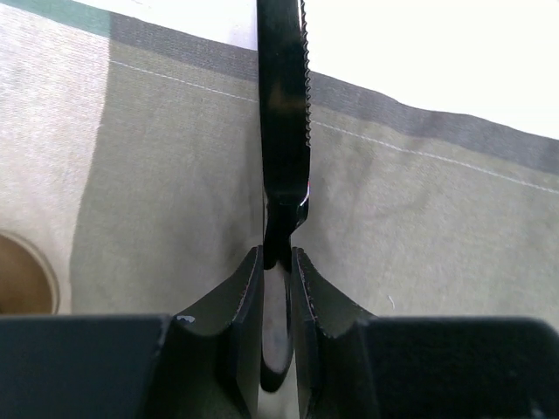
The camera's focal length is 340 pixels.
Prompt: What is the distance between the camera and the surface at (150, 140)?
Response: 155 mm or so.

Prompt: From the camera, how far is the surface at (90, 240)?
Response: That's 164 mm.

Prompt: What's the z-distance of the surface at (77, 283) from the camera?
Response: The depth is 168 mm.

